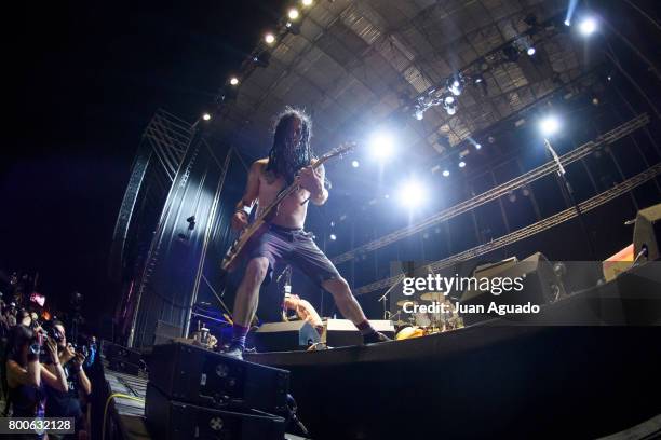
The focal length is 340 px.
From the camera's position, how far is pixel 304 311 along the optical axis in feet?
19.8

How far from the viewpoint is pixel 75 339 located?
8578 mm

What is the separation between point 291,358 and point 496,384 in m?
1.34

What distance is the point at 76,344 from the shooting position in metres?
8.33

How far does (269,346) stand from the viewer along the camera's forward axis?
3.15 meters

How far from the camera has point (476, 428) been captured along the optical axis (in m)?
1.63

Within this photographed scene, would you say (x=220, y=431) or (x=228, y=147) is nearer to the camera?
(x=220, y=431)

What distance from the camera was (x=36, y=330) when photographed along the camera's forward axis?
5.07m

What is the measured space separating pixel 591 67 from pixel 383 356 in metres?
10.2

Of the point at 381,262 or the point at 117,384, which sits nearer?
the point at 117,384

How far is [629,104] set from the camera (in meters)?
7.79

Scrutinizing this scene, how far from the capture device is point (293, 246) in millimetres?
2799

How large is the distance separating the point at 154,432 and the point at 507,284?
2.36m

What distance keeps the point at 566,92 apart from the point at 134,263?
12.9 metres

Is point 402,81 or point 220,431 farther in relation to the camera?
point 402,81

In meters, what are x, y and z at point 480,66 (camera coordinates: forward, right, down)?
(8.72, 3.81, -3.92)

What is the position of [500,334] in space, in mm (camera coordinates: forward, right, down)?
(1543, 767, 518)

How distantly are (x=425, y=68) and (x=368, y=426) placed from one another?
972 cm

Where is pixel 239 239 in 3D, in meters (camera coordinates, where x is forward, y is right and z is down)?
(2.87, -0.76, 0.17)

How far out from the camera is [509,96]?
9984mm

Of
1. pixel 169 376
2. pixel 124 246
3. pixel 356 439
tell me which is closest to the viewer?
pixel 169 376

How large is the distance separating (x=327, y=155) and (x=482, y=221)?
818cm

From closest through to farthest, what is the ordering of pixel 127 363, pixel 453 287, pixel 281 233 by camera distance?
pixel 281 233 < pixel 127 363 < pixel 453 287
